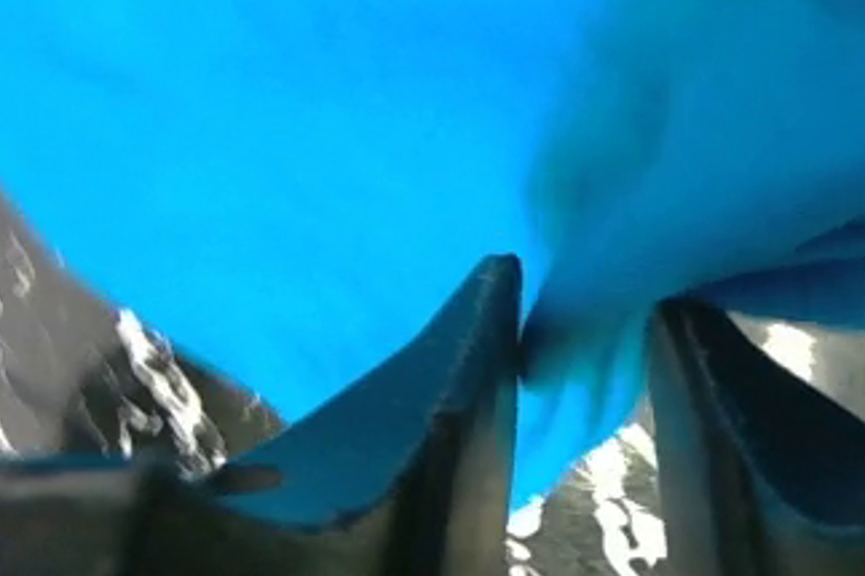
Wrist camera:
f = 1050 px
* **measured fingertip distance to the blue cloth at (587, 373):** 0.014 m
